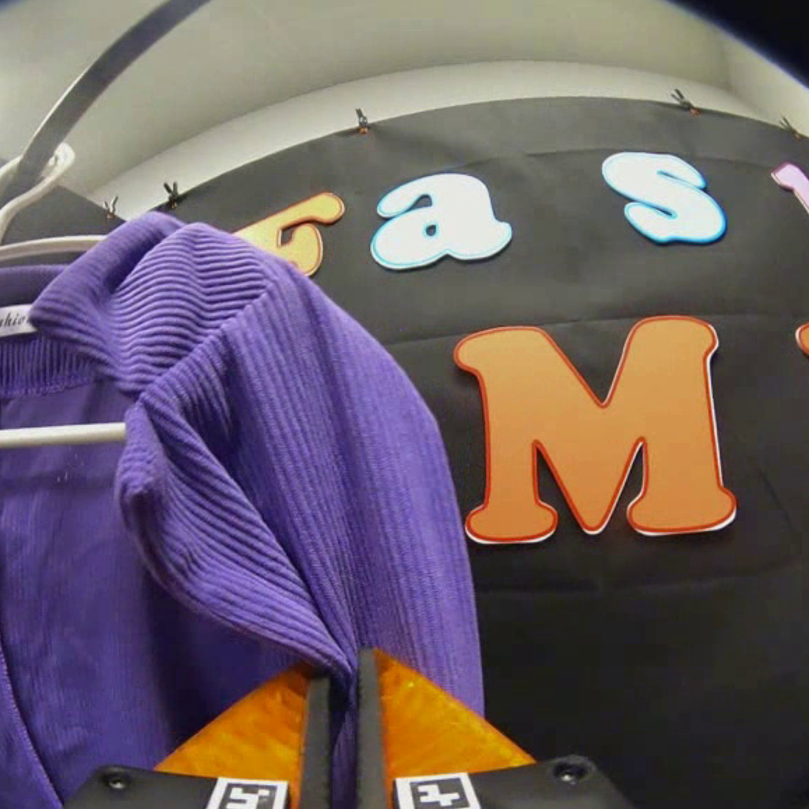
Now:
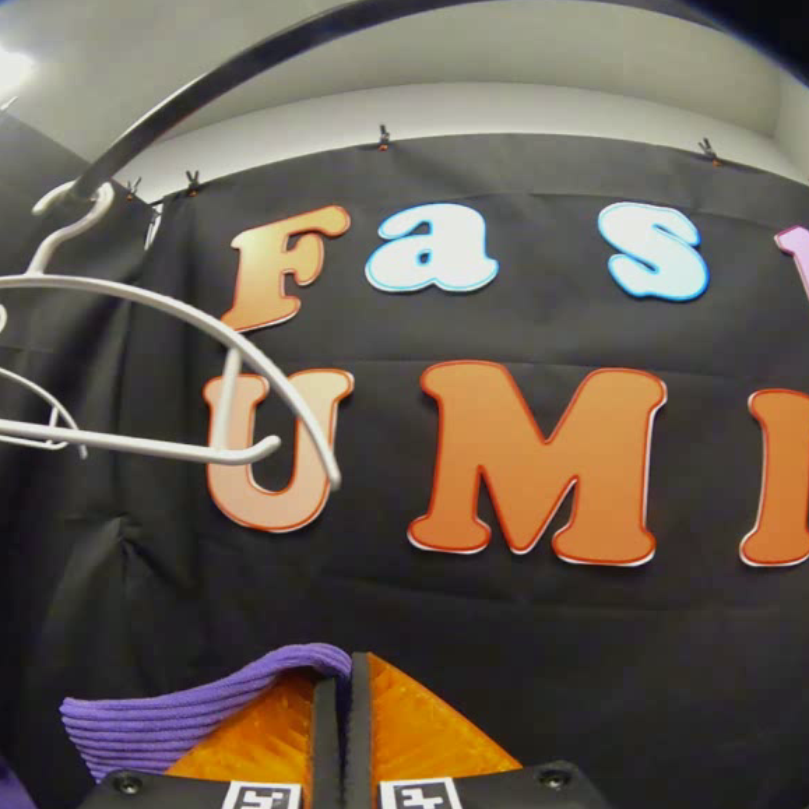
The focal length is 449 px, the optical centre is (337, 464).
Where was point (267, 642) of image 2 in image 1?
hidden
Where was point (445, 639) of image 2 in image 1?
[525, 639]
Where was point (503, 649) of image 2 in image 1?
[590, 641]
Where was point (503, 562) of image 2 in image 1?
[576, 545]
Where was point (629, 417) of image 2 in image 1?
[684, 366]
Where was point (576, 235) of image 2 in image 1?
[584, 188]
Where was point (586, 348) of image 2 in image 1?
[623, 300]
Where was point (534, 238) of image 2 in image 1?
[542, 196]
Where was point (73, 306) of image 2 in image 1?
hidden
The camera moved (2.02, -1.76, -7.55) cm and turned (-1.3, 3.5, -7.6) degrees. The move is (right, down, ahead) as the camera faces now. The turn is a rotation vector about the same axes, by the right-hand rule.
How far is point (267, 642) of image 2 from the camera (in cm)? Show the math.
Match in image 1: hidden, so can't triangulate
Estimated depth ~ 76.7 cm
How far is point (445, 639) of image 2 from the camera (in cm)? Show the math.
Match in image 1: (525, 639)
Lens distortion: too large to triangulate
Estimated depth ~ 62.9 cm
